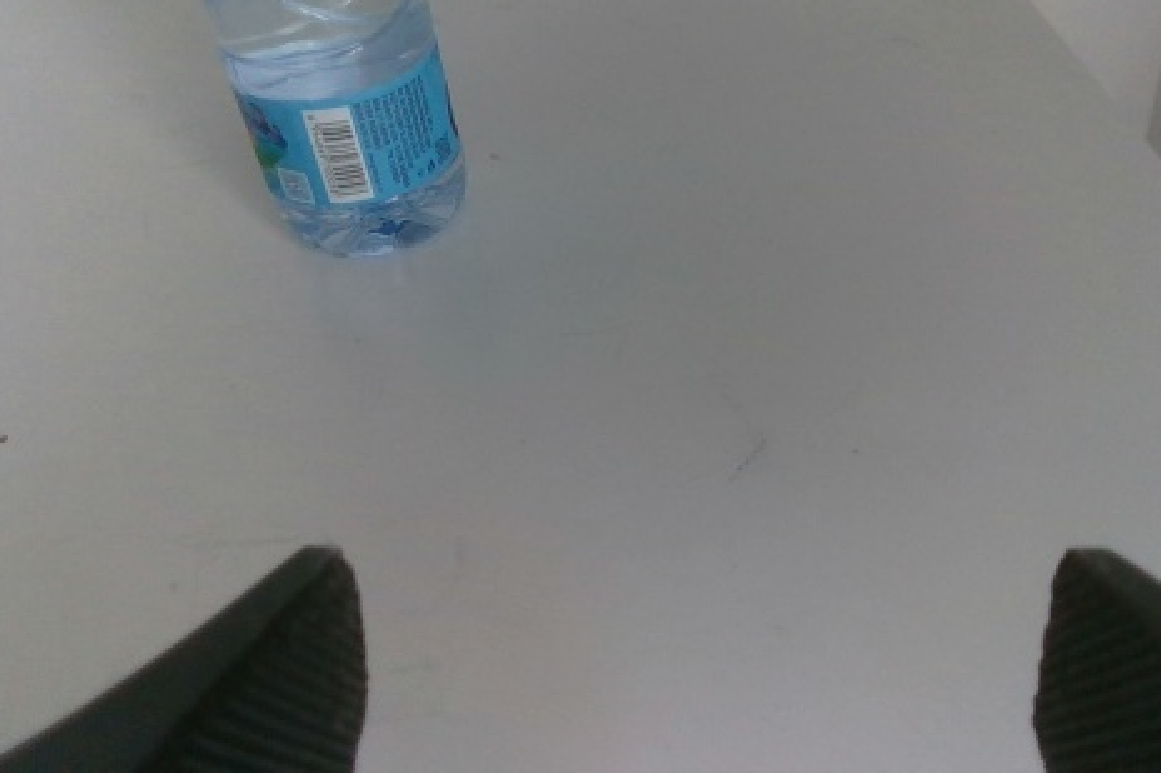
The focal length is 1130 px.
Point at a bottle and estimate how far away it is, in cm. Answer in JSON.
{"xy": [334, 86], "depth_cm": 34.2}
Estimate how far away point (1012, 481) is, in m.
0.28
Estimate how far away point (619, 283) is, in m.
0.36
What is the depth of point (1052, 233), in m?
0.36
